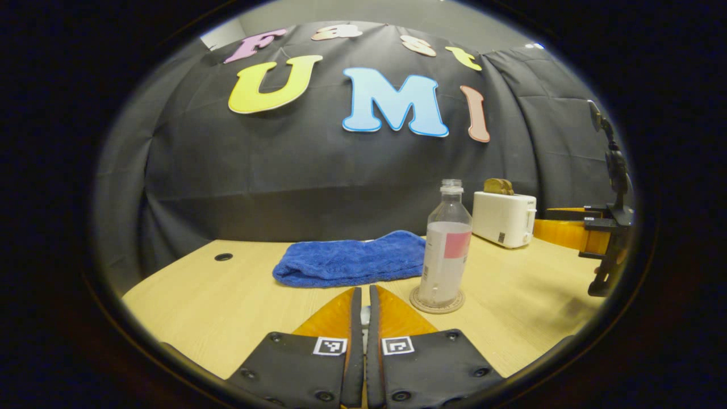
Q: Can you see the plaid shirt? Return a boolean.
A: False
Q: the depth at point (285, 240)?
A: 56.7 centimetres
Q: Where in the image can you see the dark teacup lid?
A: I can't tell, because I don't see any dark teacup lid.
